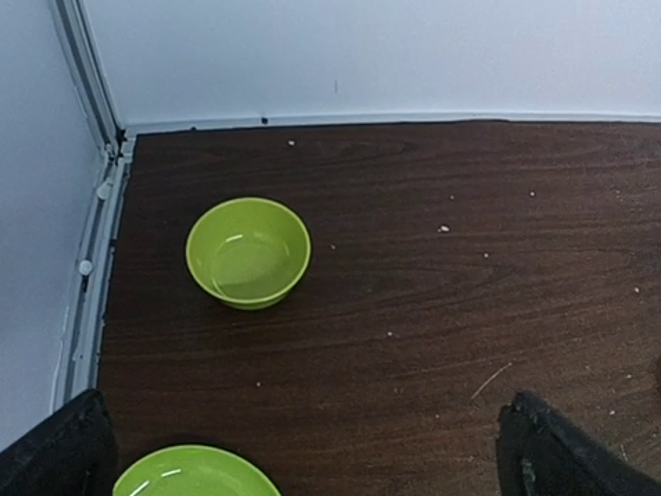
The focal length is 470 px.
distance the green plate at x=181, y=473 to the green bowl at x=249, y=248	23 cm.
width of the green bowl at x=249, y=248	11 cm.
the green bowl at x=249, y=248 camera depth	46 cm.
